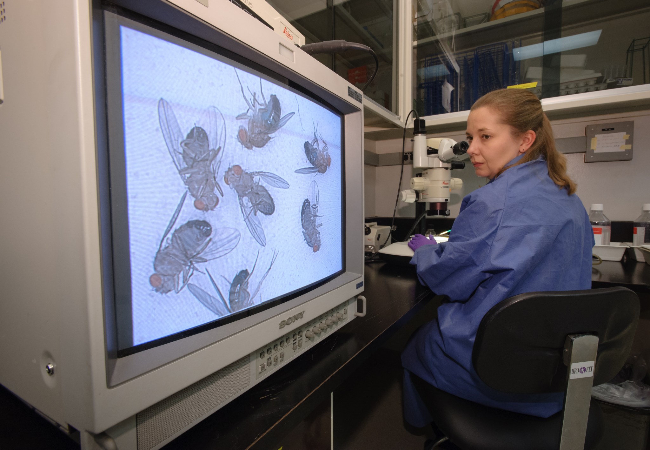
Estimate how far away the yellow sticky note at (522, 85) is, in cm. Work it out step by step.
Edge pixels: (507, 88), (538, 83)
Actual span ~ 16.3 cm
Apparent span = sqrt((538 - 507)**2 + (88 - 83)**2) = 31 px
Focal length ~ 300 px
Distance = focal length * actual span / apparent span = 300 * 16.3 / 31 = 157.7 cm
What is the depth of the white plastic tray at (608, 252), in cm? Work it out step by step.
Edge pixels: (593, 247), (628, 247)
Actual span ~ 16.5 cm
Apparent span = 628 - 593 = 35 px
Distance = focal length * actual span / apparent span = 300 * 16.5 / 35 = 141.4 cm
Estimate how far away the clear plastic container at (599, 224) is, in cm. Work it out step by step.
Edge pixels: (596, 203), (606, 245)
Actual span ~ 20.4 cm
Apparent span = sqrt((606 - 596)**2 + (245 - 203)**2) = 43 px
Distance = focal length * actual span / apparent span = 300 * 20.4 / 43 = 142.3 cm
